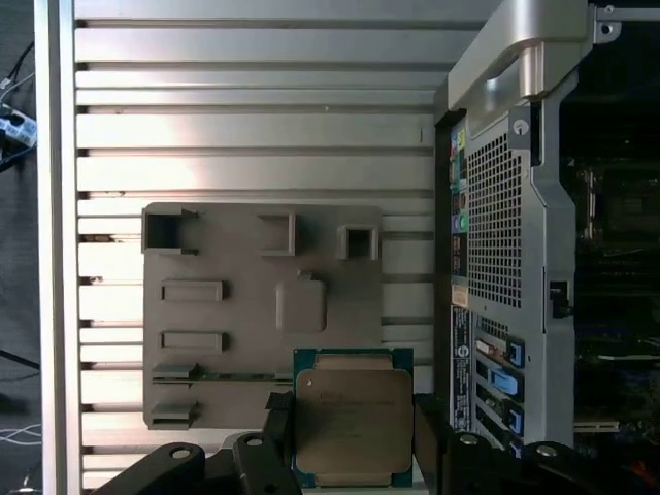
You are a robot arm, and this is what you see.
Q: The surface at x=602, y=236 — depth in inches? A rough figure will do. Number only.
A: 14
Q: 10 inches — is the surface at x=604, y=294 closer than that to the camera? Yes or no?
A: no
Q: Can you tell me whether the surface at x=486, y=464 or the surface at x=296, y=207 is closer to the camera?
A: surface at x=486, y=464
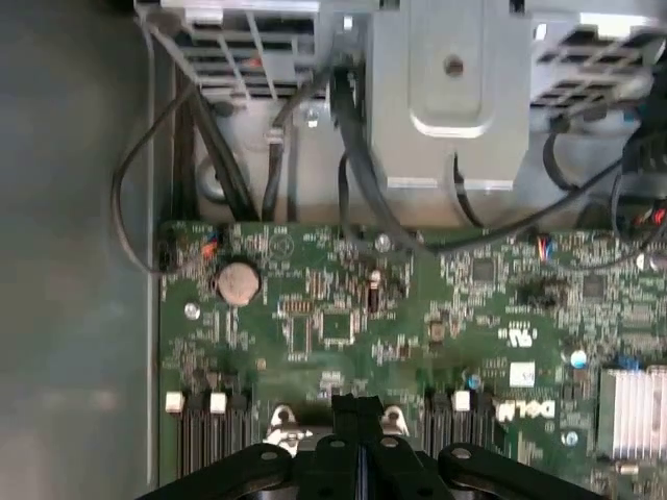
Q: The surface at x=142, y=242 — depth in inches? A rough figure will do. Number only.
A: 8
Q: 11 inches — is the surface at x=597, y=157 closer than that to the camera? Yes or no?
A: yes
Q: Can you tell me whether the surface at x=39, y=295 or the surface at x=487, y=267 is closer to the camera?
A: surface at x=39, y=295
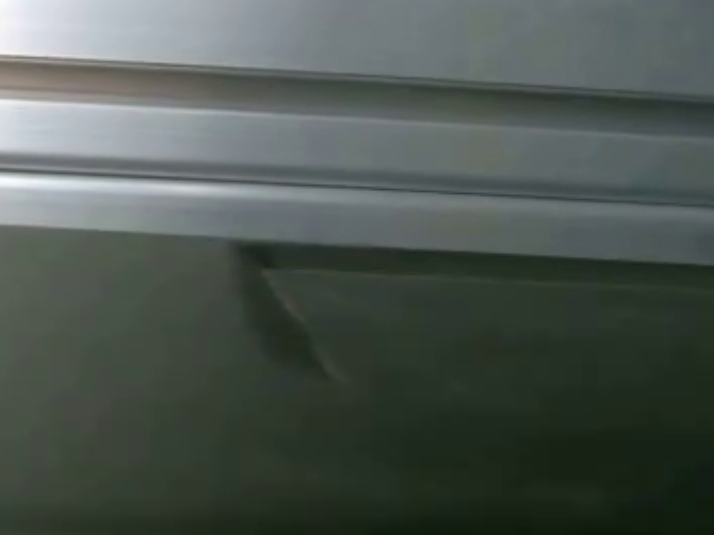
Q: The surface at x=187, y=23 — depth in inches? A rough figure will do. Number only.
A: 8
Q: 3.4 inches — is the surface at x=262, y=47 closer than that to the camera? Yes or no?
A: no
